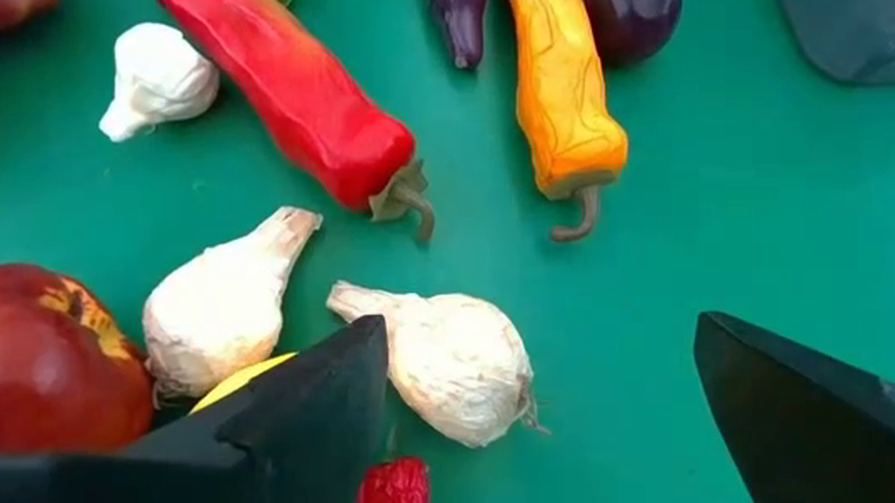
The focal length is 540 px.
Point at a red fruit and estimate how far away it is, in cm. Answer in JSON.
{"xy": [35, 368], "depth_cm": 11.5}
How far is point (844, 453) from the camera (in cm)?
6.9
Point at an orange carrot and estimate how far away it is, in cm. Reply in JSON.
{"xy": [560, 90], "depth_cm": 20.0}
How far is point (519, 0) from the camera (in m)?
0.217
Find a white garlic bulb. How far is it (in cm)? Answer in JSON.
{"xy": [444, 358], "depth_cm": 15.3}
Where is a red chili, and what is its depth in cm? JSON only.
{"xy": [287, 84], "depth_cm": 18.7}
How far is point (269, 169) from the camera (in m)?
0.205
